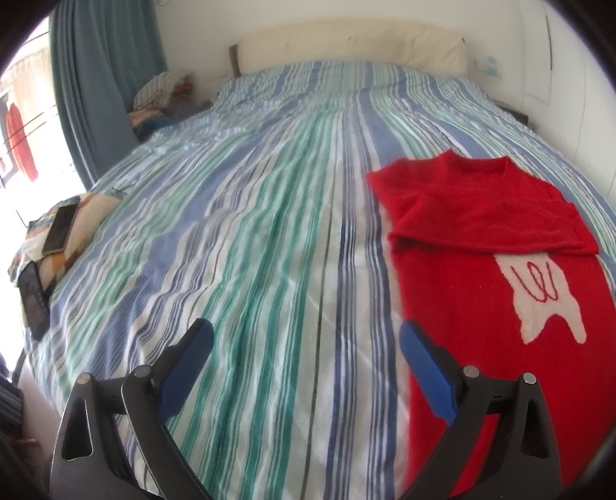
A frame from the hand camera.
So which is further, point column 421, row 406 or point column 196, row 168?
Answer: point column 196, row 168
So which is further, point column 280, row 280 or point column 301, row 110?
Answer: point column 301, row 110
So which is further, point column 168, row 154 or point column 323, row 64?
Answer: point column 323, row 64
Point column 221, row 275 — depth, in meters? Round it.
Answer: 0.23
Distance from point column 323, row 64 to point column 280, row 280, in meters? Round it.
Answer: 1.49
